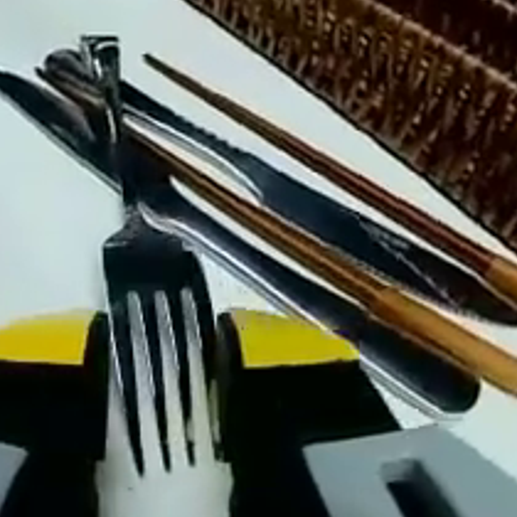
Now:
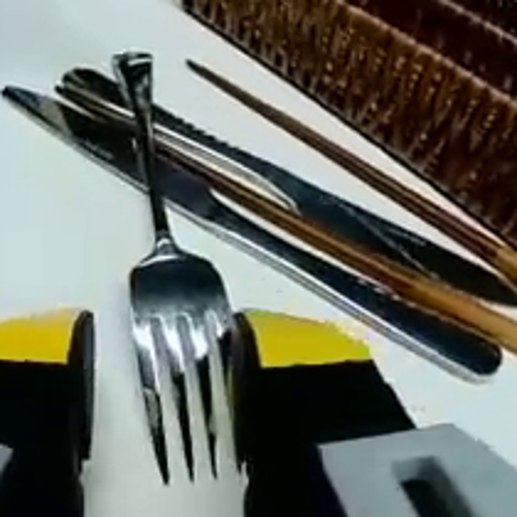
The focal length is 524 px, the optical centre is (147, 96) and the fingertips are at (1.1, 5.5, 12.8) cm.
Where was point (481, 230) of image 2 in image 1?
[475, 234]
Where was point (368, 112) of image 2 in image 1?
[357, 95]
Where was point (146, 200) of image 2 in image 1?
[117, 194]
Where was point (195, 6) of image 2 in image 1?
out of view
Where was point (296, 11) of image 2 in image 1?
out of view
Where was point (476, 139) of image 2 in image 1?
[471, 127]
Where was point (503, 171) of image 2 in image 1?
[502, 164]
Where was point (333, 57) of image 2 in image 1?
[319, 36]
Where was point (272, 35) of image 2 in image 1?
[259, 15]
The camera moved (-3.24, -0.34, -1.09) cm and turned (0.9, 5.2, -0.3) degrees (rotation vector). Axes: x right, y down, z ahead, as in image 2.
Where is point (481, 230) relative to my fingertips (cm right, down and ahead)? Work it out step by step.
Match in image 1: (475, 234)
Lens distortion: too large to triangulate
Depth ≈ 18.1 cm
Right of the camera ≈ 13.9 cm
Down from the camera ≈ 5.6 cm
Offset = (right, down, depth) − fingertips = (13.9, 5.6, 18.1) − (1.1, 5.5, 12.8) = (12.8, 0.1, 5.3) cm
Between the fingers? no
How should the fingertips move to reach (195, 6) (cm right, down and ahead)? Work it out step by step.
Match in image 1: out of view, so can't triangulate
Depth ≈ 31.9 cm
Right of the camera = (x − centre x) × depth / focal length = (195 − 147) × 31.9 / 524 = 2.9 cm
Down from the camera = (y − centre y) × depth / focal length = (6 − 96) × 31.9 / 524 = -5.5 cm
Offset = (right, down, depth) − fingertips = (2.9, -5.5, 31.9) − (1.1, 5.5, 12.8) = (1.8, -11.0, 19.1) cm
Between the fingers? no
